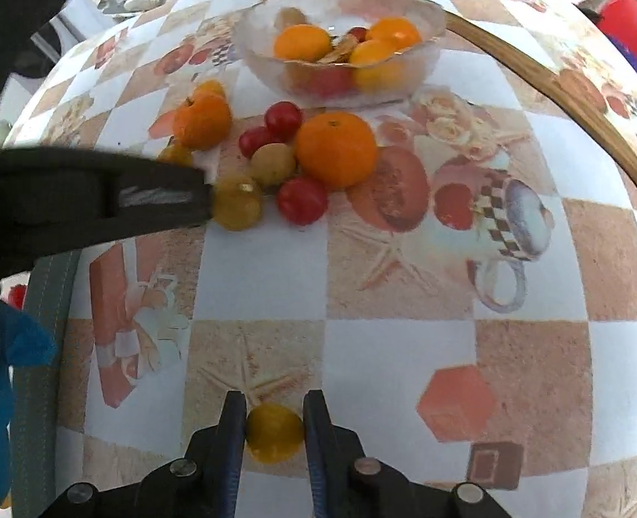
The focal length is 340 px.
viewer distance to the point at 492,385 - 12.1 centimetres.
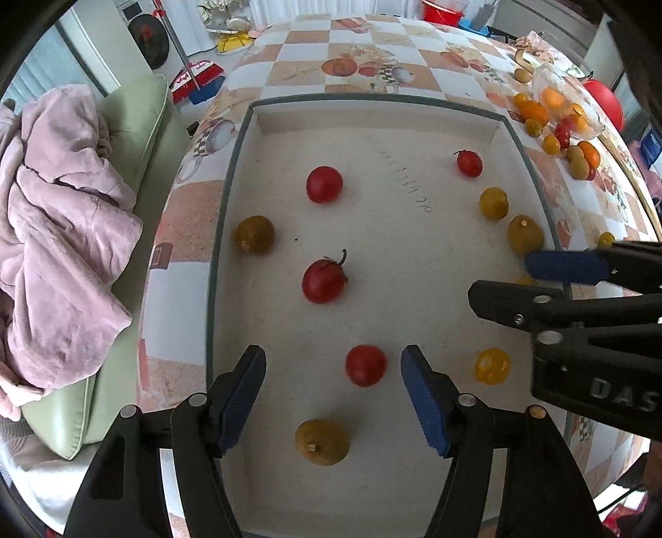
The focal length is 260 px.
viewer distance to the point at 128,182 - 39.4 centimetres.
